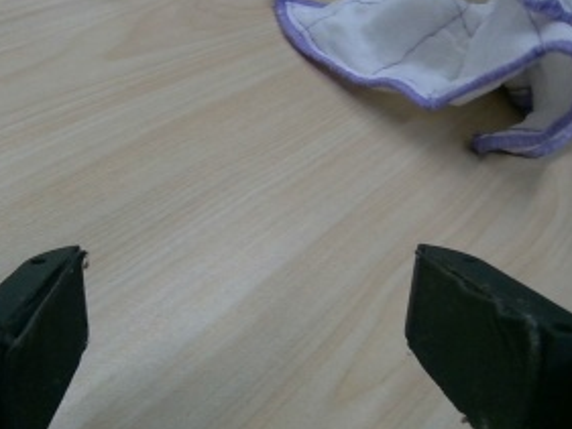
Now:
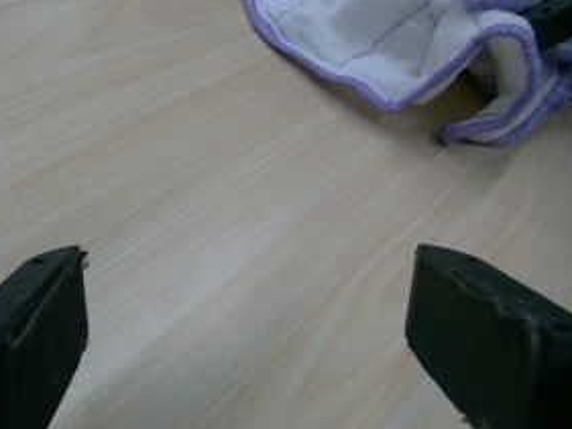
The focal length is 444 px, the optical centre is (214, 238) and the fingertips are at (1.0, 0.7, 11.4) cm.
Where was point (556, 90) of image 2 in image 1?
out of view
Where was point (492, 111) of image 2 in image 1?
[529, 125]
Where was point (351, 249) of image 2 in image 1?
[382, 256]
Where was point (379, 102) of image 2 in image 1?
[417, 98]
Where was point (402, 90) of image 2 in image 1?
[441, 88]
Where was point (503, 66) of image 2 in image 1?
[540, 78]
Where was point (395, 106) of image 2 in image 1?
[434, 103]
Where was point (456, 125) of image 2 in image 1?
[491, 134]
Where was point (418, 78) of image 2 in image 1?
[456, 80]
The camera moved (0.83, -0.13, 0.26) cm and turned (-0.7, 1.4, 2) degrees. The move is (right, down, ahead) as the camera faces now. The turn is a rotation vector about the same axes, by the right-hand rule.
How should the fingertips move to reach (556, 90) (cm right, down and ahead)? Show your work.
Same point in image 1: out of view, so can't triangulate
Depth ≈ 22.6 cm
Right of the camera ≈ 17.7 cm
Down from the camera ≈ -7.6 cm
Offset = (right, down, depth) − fingertips = (17.7, -7.6, 22.6) − (1.0, 0.7, 11.4) = (16.7, -8.3, 11.2) cm
If I closed now, would that point be between the fingertips? no
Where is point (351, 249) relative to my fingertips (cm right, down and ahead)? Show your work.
Same point in image 1: (382, 256)
Lens distortion: small
Corrected for the turn = (382, 256) rotated by (0.7, -1.4, -2) degrees = (370, 245)
Parallax in x = 370 − 351 = 19 px
Pixels from centre = 370 − 214 = 156 px
Depth = (focal length × move right − pixels from centre × move ahead) / parallax = (444 × 0.83 − 156 × 0.26) / 19 = (368.52 − 40.56) / 19 = 327.96 / 19 = 17.3 cm
Right of the camera = (x − centre x) × depth / focal length = (351 − 214) × 17.3 / 444 = 5.3 cm
Down from the camera = (y − centre y) × depth / focal length = (249 − 238) × 17.3 / 444 = 0.4 cm
Offset = (right, down, depth) − fingertips = (5.3, 0.4, 17.3) − (1.0, 0.7, 11.4) = (4.3, -0.3, 5.9) cm
If I closed now, would that point be between the fingertips? no
